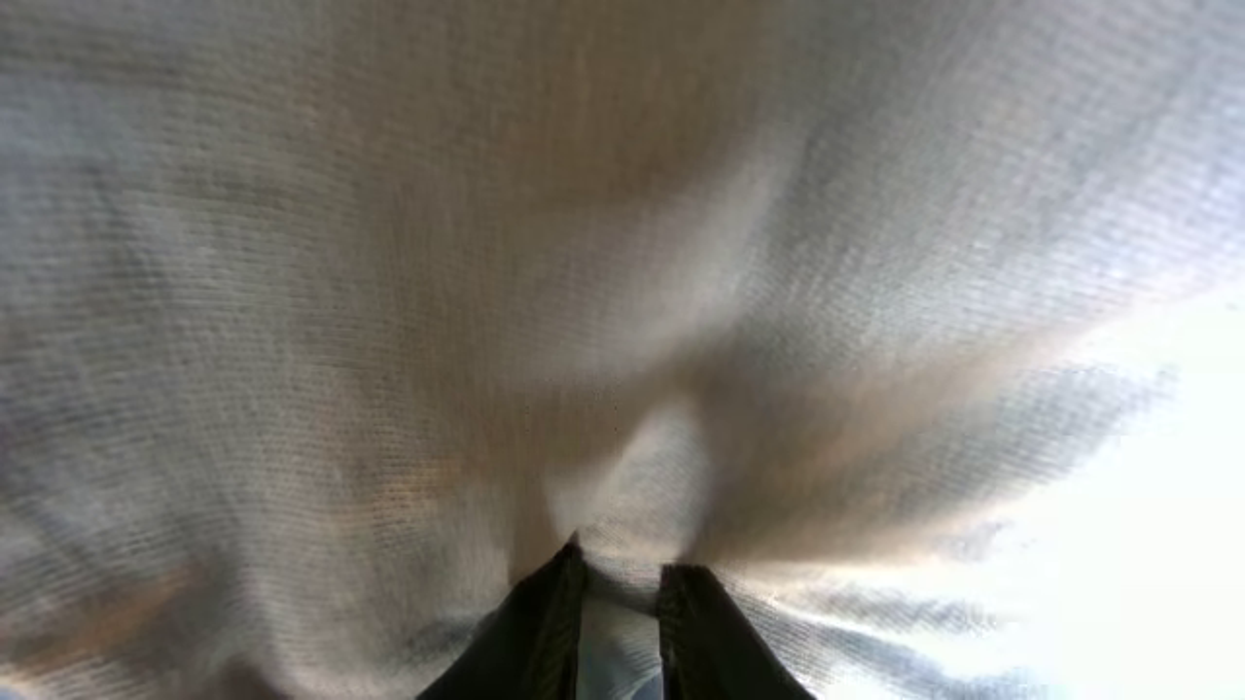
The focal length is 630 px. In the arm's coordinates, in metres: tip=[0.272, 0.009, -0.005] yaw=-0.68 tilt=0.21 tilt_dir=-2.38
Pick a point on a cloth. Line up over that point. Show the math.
Cloth: pixel (623, 292)
Spot straight below the gripper: (618, 575)
Gap right in the image ≈ 0.000 m
Gap up in the image ≈ 0.050 m
Image right, in the arm's axes = (cos(yaw), sin(yaw)) = (cos(-0.68), sin(-0.68)) = (0.778, -0.629)
Image up, in the arm's axes = (-sin(yaw), cos(yaw)) = (0.629, 0.778)
Move = gap right * image right + gap up * image up = 0.000 * (0.778, -0.629) + 0.050 * (0.629, 0.778) = (0.031, 0.039) m
Target = tip + move = (0.272, 0.009) + (0.031, 0.039) = (0.303, 0.048) m
Length of the move = sqrt(0.031^2 + 0.039^2) = 0.050 m
Lined up before the move (within 0.02 m)? 0.050 >= 0.02, so no
